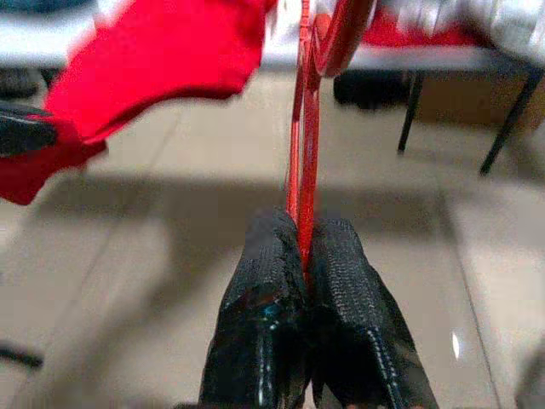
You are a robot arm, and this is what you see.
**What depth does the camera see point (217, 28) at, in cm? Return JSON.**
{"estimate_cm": 37.5}

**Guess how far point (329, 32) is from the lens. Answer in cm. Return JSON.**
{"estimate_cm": 6.3}

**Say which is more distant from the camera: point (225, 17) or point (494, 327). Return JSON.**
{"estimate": "point (494, 327)"}

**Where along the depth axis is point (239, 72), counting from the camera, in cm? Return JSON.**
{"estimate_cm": 37.4}

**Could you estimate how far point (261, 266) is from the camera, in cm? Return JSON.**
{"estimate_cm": 6.3}

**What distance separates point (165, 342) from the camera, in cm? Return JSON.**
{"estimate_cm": 88.4}

